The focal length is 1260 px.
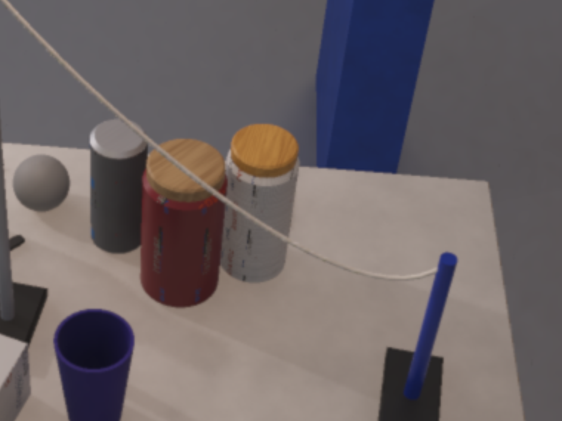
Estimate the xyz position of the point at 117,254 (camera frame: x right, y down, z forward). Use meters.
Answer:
(-0.157, 0.043, 1.210)

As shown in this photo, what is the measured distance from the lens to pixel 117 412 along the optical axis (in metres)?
1.050

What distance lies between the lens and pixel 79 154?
1.304 m

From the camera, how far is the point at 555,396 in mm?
2322

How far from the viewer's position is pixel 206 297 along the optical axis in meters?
1.170

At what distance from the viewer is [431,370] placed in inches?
44.56

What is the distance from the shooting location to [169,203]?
1.074 m

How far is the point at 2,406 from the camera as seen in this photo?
1.020 m

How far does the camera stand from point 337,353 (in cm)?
115.3

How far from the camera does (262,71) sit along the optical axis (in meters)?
2.897
